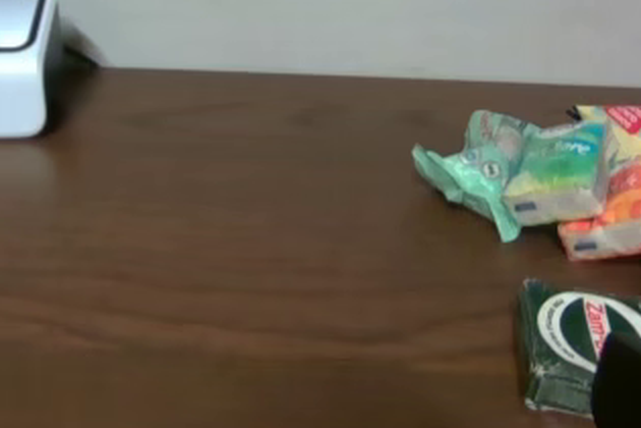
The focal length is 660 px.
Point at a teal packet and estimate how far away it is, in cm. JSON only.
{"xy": [467, 176], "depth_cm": 41.9}
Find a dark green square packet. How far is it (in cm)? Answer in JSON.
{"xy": [566, 321], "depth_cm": 31.4}
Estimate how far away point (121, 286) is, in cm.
36.7
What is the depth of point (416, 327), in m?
0.34
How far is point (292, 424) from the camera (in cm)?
29.0
